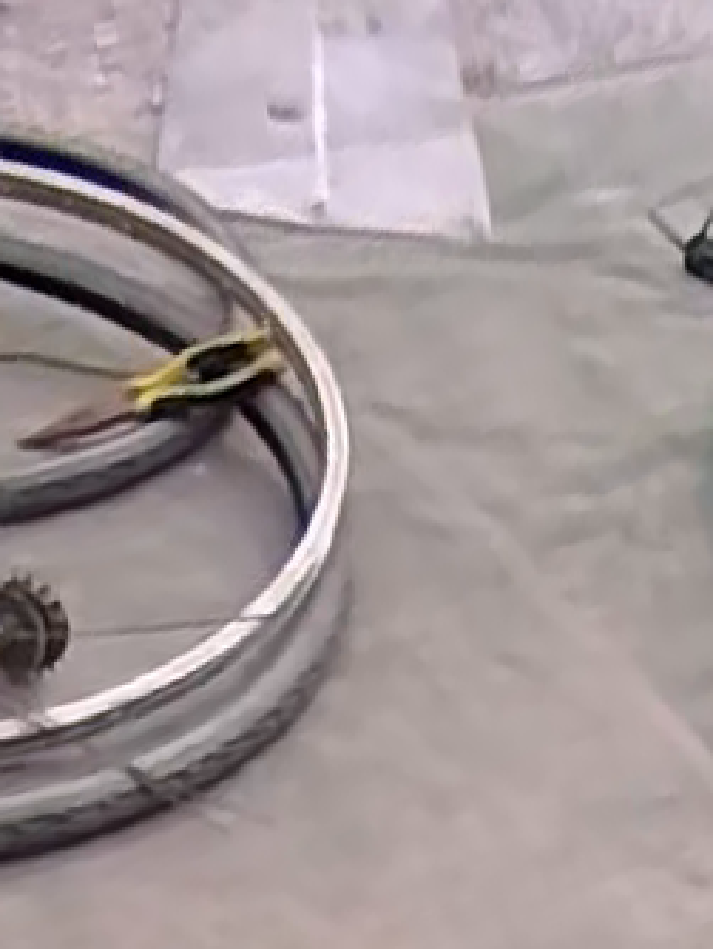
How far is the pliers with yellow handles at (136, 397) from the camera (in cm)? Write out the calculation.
Edge pixels: (19, 445), (276, 347)
True size ~ 19.1 cm
Size in pixels = sqrt((276 - 19)**2 + (445 - 347)**2) = 275 px
Focal length ~ 2000 px
Distance = focal length * true size / size in pixels = 2000 * 19.1 / 275 = 138.9 cm
